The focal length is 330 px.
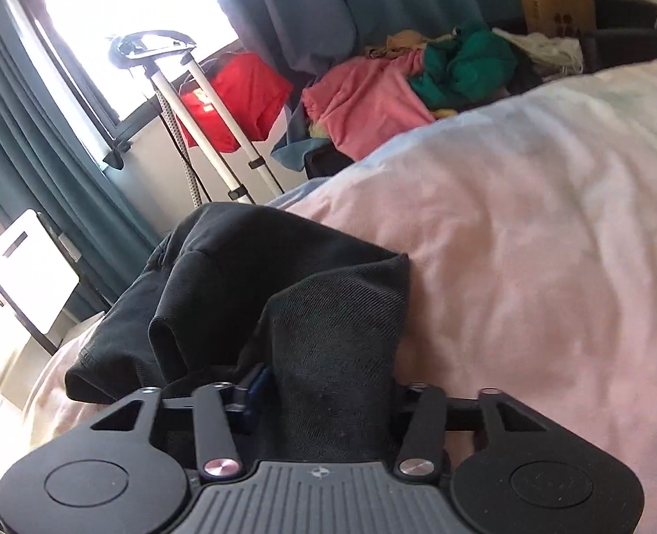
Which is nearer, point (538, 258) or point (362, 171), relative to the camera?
point (538, 258)

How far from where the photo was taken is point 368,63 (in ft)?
3.09

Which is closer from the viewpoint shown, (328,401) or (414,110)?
(328,401)

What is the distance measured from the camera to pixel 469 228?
0.606 ft

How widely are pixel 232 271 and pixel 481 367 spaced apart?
136mm

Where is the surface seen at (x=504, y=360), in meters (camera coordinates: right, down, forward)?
(0.077, 0.039, 0.127)

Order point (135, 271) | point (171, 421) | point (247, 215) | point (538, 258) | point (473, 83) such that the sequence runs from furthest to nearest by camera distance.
1. point (135, 271)
2. point (473, 83)
3. point (247, 215)
4. point (538, 258)
5. point (171, 421)

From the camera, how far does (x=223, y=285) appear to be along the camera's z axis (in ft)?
0.57

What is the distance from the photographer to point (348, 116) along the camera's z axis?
91.1cm

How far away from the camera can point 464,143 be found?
0.24m

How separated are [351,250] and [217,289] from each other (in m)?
0.08

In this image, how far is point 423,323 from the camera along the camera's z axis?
156 millimetres

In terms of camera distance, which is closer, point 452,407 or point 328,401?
point 452,407

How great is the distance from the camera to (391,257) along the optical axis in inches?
7.05

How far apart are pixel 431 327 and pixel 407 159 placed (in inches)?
5.95

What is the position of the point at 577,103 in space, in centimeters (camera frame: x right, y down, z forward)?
(24.0, -16.4, 22.7)

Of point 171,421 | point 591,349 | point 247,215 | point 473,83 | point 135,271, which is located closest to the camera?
point 171,421

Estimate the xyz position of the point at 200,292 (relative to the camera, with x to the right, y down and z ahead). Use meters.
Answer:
(-0.067, 0.013, 0.166)

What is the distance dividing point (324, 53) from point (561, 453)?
1.25 metres

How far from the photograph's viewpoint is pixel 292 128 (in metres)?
1.04

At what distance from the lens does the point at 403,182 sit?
23.5 cm

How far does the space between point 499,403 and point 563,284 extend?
0.294 ft

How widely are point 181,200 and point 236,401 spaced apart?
1474mm
